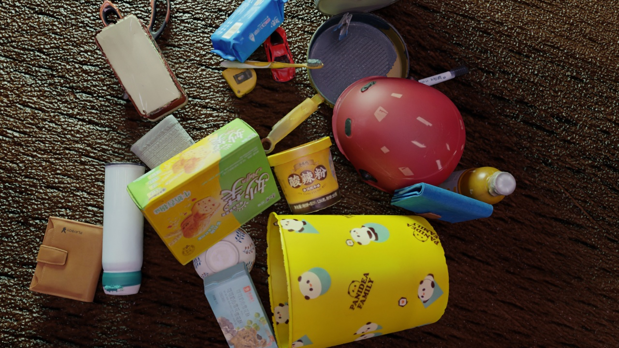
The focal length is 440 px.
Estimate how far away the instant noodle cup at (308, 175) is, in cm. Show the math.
Edges: (298, 146), (319, 210)
Actual size parallel to the image plane ≈ 12.1 cm
Size in the image = √((319 − 298)² + (210 − 146)²) = 67 px
Distance = focal length × actual size ÷ size in the image = 440 × 12.1 ÷ 67 = 79.5 cm
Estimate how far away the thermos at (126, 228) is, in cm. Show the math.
Edges: (125, 162), (121, 295)
Actual size parallel to the image plane ≈ 23.0 cm
Size in the image = √((125 − 121)² + (295 − 162)²) = 133 px
Distance = focal length × actual size ÷ size in the image = 440 × 23.0 ÷ 133 = 76.1 cm
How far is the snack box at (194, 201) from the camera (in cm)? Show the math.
Edges: (152, 226), (263, 149)
Actual size parallel to the image plane ≈ 22.2 cm
Size in the image = √((263 − 152)² + (226 − 149)²) = 135 px
Distance = focal length × actual size ÷ size in the image = 440 × 22.2 ÷ 135 = 72.4 cm
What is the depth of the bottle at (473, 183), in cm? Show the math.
Edges: (452, 172), (512, 193)
Actual size parallel to the image plane ≈ 11.1 cm
Size in the image = √((512 − 452)² + (193 − 172)²) = 64 px
Distance = focal length × actual size ÷ size in the image = 440 × 11.1 ÷ 64 = 76.3 cm
